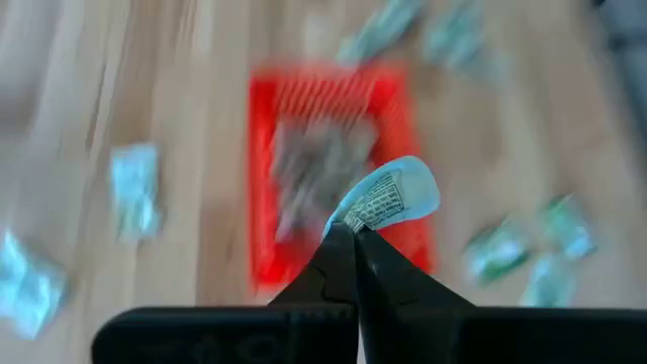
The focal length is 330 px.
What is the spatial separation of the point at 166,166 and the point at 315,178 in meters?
0.123

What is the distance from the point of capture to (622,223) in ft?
0.928

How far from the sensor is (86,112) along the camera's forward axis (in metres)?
0.273

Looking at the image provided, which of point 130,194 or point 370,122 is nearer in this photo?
point 130,194

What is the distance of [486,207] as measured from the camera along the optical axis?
277 mm

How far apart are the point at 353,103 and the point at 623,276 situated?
0.265 m

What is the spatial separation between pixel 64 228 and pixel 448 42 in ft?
1.224

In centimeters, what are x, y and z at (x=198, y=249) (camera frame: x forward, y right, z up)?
(24.8, -9.7, -4.9)

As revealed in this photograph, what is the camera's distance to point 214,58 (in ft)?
0.987

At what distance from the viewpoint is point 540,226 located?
275 mm

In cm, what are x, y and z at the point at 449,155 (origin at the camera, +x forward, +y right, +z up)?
(28.9, 10.9, 2.6)

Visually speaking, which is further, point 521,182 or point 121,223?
point 521,182

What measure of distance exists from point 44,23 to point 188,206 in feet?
0.738

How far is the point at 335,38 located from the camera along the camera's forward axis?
0.318m

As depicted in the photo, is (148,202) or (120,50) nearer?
(148,202)

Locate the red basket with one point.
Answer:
(265, 173)

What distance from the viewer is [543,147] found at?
0.300 m

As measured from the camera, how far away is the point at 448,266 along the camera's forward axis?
10.18 inches
